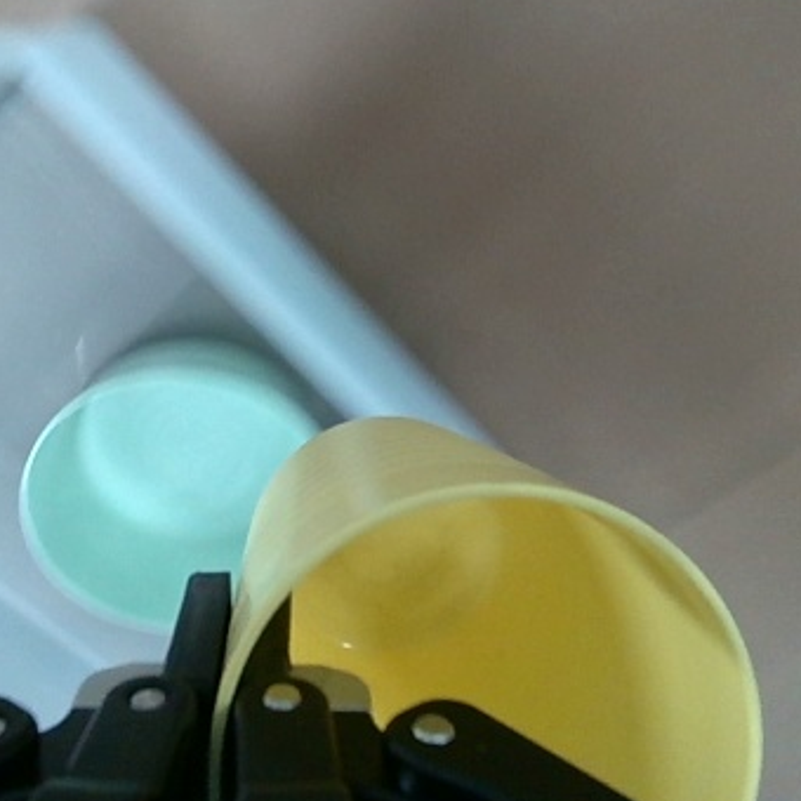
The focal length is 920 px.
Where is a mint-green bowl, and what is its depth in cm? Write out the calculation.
Pixel: (151, 486)
Edges: (81, 605), (229, 342)
Span in pixels = √((229 - 81)² + (605 - 342)²) = 302 px
Actual span ≈ 11.8 cm
Depth = focal length × actual span / span in pixels = 920 × 11.8 / 302 = 35.9 cm
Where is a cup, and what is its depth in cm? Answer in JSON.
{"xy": [524, 651], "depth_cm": 19.6}
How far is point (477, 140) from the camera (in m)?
0.34
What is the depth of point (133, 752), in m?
0.10
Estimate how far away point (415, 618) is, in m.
0.22
